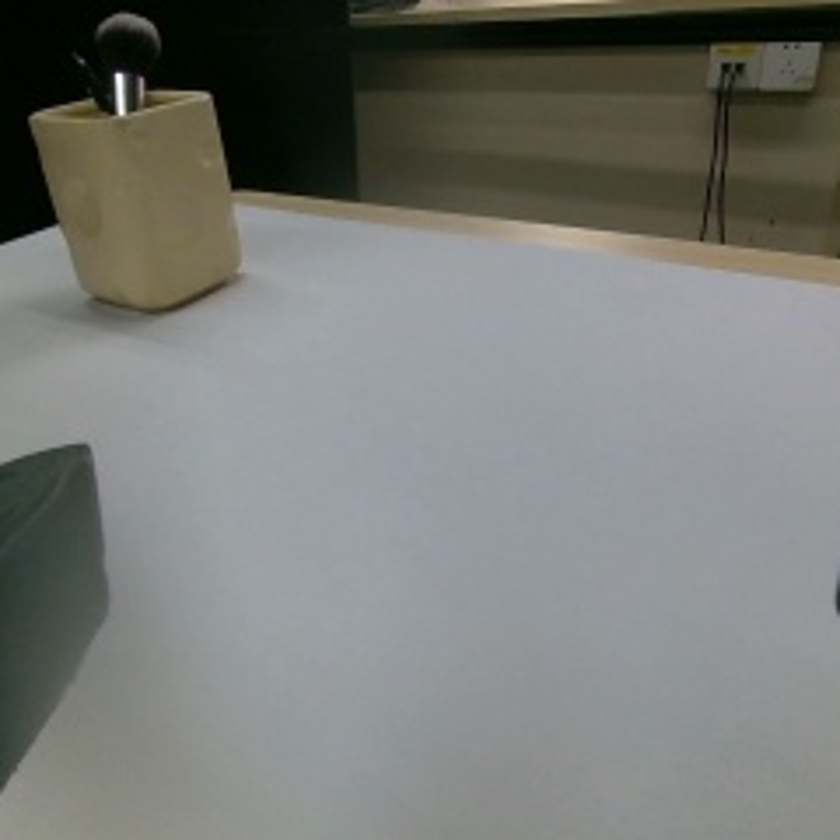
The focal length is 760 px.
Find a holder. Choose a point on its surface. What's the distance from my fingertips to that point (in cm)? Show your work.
Where the fingertips would meet: pixel (460, 477), depth ~ 11.2 cm
Holder: pixel (138, 197), depth ~ 39.9 cm
Forward = object depth - fingertip depth = 39.9 - 11.2 = 28.7 cm
Right of the fingertips ~ -14.7 cm
Down from the fingertips ~ -12.6 cm
Straight-line distance = sqrt(forward**2 + right**2 + down**2) = sqrt(28.7**2 + (-14.7)**2 + (-12.6)**2) = 34.6 cm
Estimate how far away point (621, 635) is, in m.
0.21
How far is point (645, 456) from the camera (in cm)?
27.7
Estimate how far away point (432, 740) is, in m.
0.19
